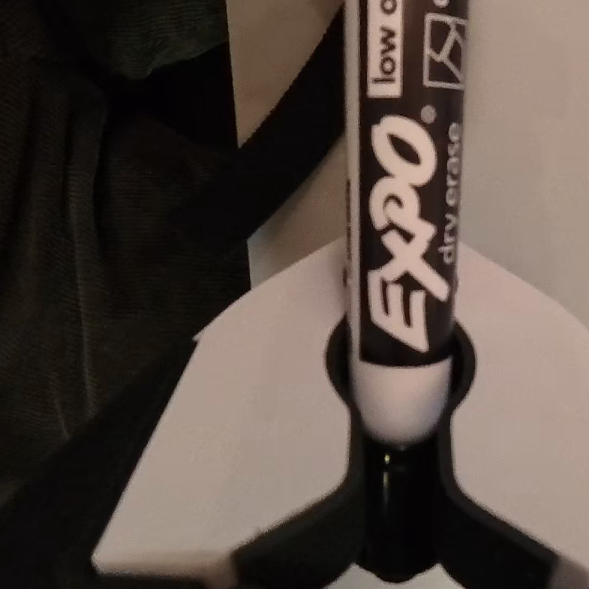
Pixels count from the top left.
Please compare the black label seen at (412, 27) and the black strap seen at (291, 144) and say which is nearer to the camera. black label
What's the z-distance of pixel (113, 332) from the camera? In inches, please. 11.4
Which is closer to the camera if you compare pixel (335, 528) and pixel (29, 470)? pixel (335, 528)
I want the one farther from the camera, pixel (568, 392) or pixel (62, 200). pixel (62, 200)
